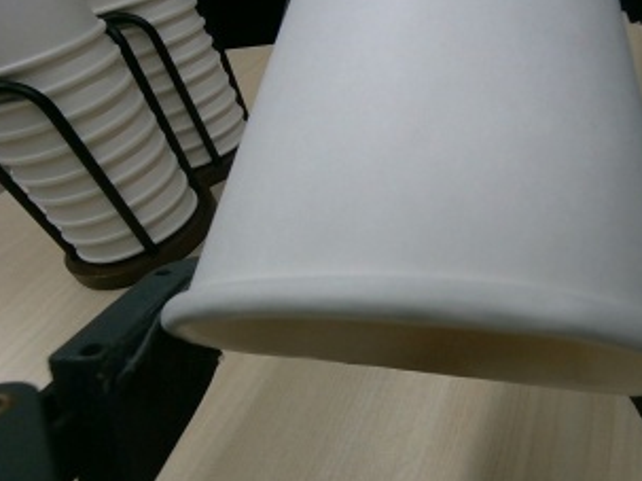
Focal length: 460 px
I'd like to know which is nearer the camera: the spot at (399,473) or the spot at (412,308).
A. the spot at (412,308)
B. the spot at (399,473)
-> A
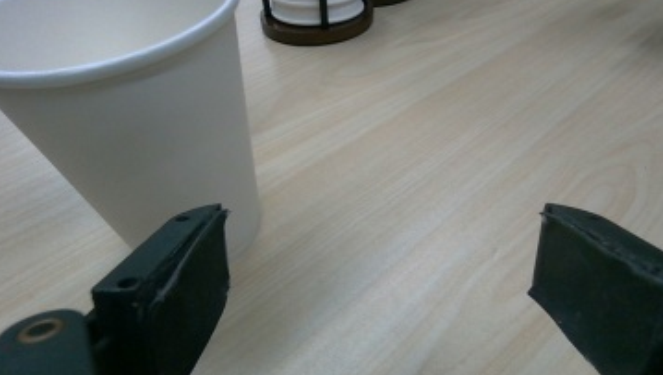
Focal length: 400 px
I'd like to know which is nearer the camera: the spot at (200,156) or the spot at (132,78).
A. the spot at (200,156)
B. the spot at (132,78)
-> B
